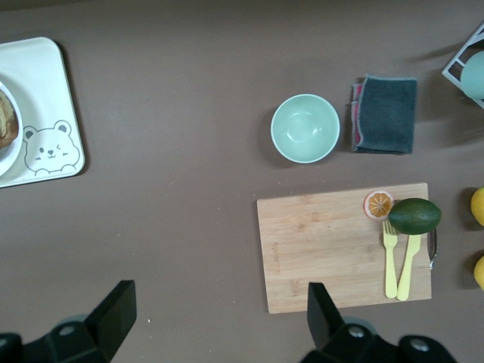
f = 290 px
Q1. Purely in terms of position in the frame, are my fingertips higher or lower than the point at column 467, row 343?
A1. higher

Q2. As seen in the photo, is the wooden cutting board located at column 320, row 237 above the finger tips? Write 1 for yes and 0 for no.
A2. 1

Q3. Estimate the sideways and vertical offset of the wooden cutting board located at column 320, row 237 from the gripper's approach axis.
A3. 16.5 cm to the right / 9.6 cm down

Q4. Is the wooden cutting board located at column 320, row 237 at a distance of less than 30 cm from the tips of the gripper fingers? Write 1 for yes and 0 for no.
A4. 0

